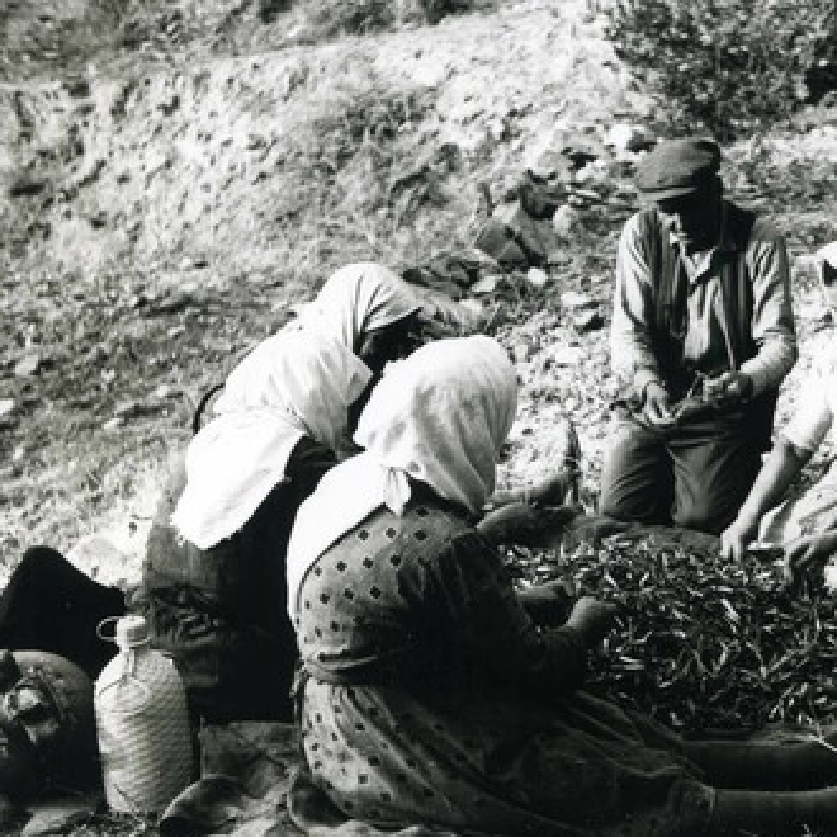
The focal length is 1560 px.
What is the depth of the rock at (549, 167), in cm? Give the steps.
Opposite edges: (527, 165), (573, 165)
Actual span ≈ 26.8 cm
Span in pixels = 573 - 527 = 46 px
Distance from the camera = focal length * actual span / span in pixels = 1560 * 26.8 / 46 = 908.9 cm
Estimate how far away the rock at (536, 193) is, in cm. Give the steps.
Opposite edges: (515, 185), (555, 212)
Actual span ≈ 28.3 cm
Span in pixels = sqrt((555 - 515)^2 + (212 - 185)^2) = 48 px
Distance from the camera = focal length * actual span / span in pixels = 1560 * 28.3 / 48 = 919.8 cm
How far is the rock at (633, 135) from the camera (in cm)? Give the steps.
Opposite edges: (607, 132), (655, 143)
Actual span ≈ 29.5 cm
Span in pixels = sqrt((655 - 607)^2 + (143 - 132)^2) = 49 px
Distance from the camera = focal length * actual span / span in pixels = 1560 * 29.5 / 49 = 939.2 cm
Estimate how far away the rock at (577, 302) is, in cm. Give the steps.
Opposite edges: (559, 303), (593, 298)
Actual span ≈ 19.1 cm
Span in pixels = sqrt((593 - 559)^2 + (303 - 298)^2) = 34 px
Distance from the camera = focal length * actual span / span in pixels = 1560 * 19.1 / 34 = 876.4 cm
